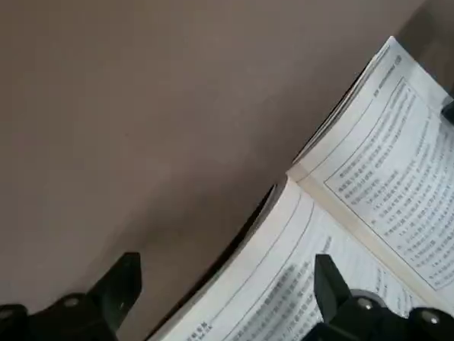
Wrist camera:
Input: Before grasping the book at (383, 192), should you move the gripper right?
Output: yes
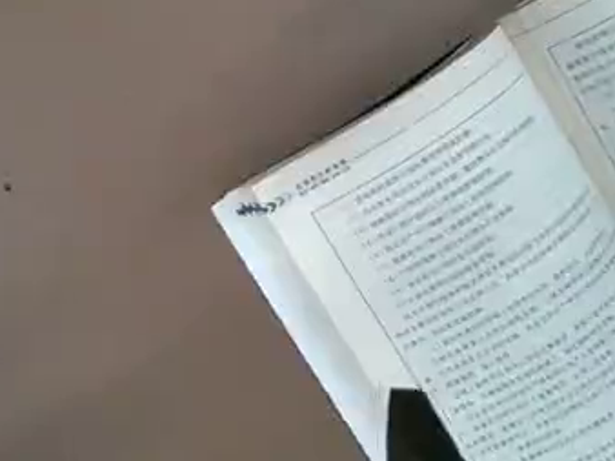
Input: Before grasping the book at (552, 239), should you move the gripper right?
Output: yes
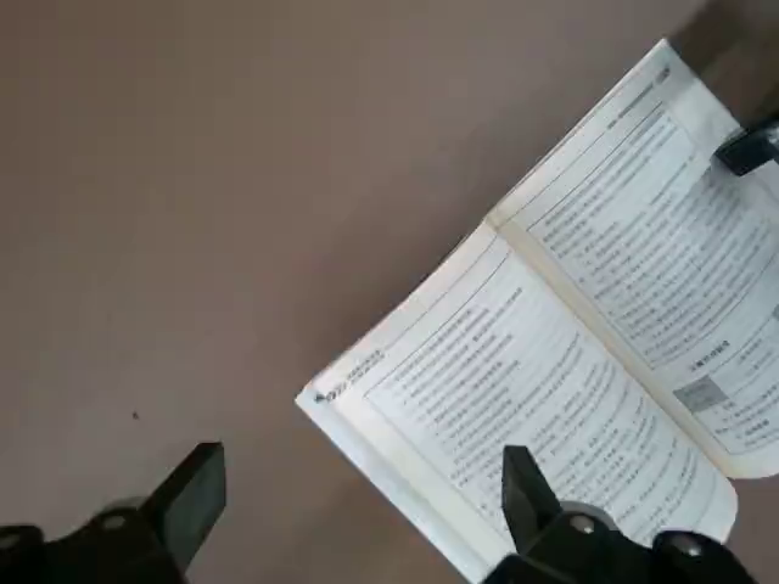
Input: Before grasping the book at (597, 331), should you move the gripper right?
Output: yes
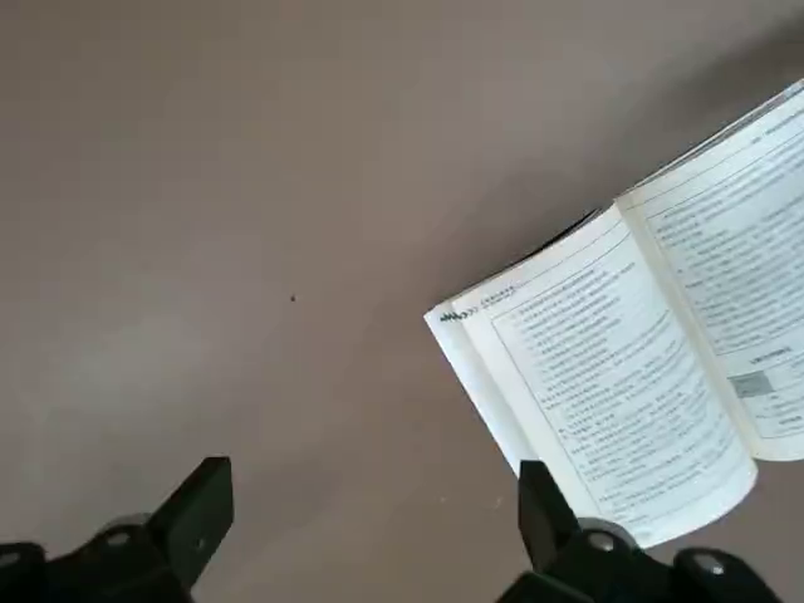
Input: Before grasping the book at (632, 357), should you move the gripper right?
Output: yes
